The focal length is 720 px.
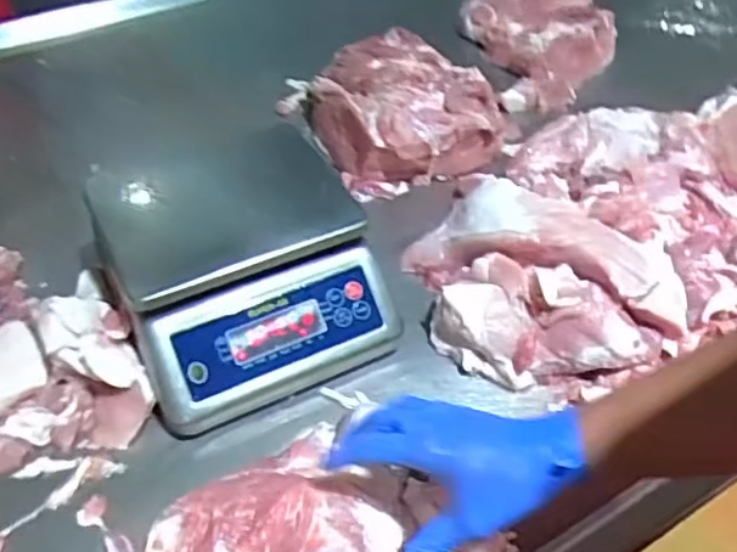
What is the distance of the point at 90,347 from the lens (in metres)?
0.609

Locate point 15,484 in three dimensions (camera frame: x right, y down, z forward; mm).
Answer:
(-289, 170, 588)

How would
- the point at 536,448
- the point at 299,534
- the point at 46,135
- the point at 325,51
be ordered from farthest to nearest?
the point at 325,51
the point at 46,135
the point at 299,534
the point at 536,448

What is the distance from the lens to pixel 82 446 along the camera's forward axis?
2.012 ft

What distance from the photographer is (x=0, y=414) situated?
60.9 cm

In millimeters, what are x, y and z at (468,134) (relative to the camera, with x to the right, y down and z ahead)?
(119, -167, 850)

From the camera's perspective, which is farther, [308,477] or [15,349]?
[15,349]

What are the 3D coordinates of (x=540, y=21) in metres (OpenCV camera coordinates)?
(0.256, -0.379, 1.071)

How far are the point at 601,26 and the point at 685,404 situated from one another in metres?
0.803

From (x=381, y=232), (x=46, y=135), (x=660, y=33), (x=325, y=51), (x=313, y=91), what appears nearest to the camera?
(x=381, y=232)

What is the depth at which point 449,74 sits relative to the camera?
87.3 cm

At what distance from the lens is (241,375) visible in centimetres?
61.9

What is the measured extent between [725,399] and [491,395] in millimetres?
267

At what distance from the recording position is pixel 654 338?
2.154ft

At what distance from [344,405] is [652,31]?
5.162 feet

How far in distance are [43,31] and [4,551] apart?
3.068ft

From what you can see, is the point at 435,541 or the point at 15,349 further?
the point at 15,349

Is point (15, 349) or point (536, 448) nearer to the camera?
point (536, 448)

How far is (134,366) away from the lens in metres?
0.624

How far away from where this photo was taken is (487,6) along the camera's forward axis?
1127 mm

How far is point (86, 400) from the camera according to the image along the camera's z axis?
628 millimetres

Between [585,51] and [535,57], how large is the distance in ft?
0.235

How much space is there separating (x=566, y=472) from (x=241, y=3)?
110.2 centimetres
